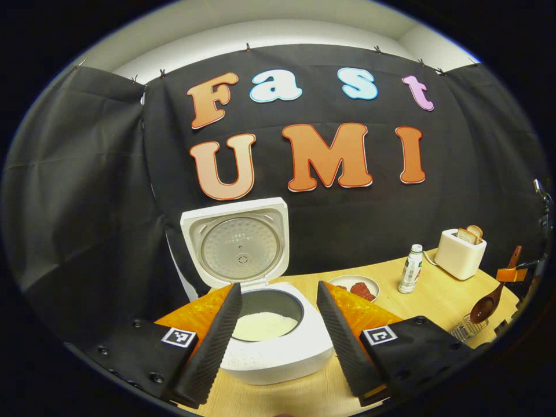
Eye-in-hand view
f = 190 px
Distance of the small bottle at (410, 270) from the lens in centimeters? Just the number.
43.2

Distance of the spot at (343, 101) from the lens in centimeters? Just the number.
63.1

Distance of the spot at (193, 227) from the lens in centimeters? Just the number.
37.3

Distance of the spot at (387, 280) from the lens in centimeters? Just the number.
55.2

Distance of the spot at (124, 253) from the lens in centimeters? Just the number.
57.4

